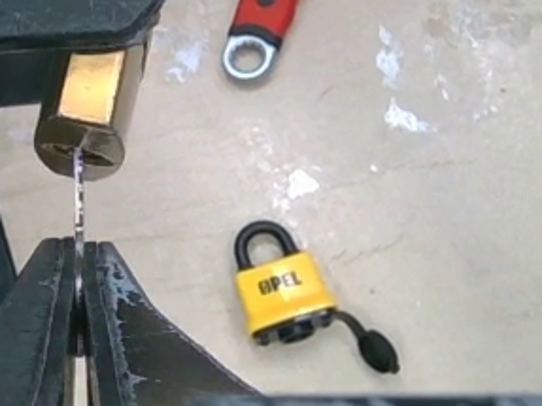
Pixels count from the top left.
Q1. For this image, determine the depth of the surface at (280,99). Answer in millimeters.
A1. 511 millimeters.

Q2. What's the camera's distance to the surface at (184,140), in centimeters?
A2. 50.9 centimeters.

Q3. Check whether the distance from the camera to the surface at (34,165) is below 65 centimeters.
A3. Yep.

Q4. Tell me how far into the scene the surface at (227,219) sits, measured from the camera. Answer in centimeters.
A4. 49.3 centimeters.

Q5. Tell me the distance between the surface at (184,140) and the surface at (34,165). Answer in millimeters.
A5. 98 millimeters.

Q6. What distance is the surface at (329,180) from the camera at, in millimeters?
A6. 495 millimeters.

